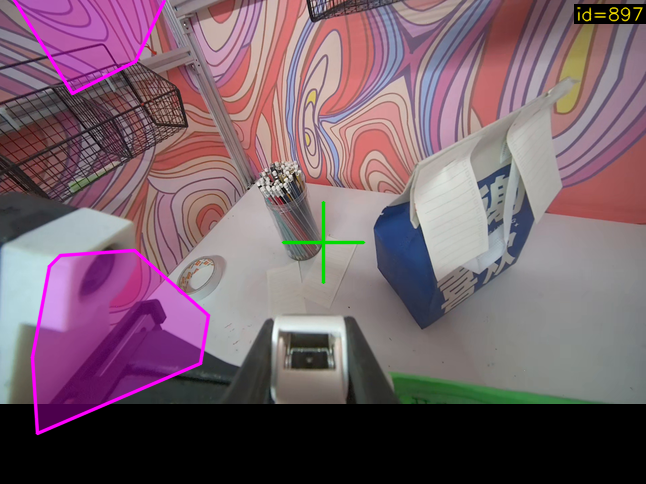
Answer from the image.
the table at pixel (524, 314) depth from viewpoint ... 32.7 centimetres
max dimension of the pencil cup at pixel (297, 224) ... 20.2 centimetres
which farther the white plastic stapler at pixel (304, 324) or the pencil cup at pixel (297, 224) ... the pencil cup
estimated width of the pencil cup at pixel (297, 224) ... 7.2 centimetres
